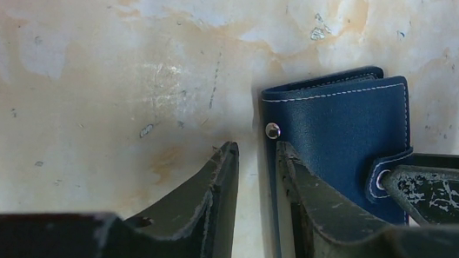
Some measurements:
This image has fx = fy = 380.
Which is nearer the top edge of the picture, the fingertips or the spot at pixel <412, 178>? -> the fingertips
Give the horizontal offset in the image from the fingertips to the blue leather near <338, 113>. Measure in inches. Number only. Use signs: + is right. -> +1.5
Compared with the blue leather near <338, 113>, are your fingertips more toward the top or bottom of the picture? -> bottom
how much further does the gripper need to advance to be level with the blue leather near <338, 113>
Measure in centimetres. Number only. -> 2.1
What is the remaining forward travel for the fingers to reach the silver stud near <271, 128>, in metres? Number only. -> 0.011
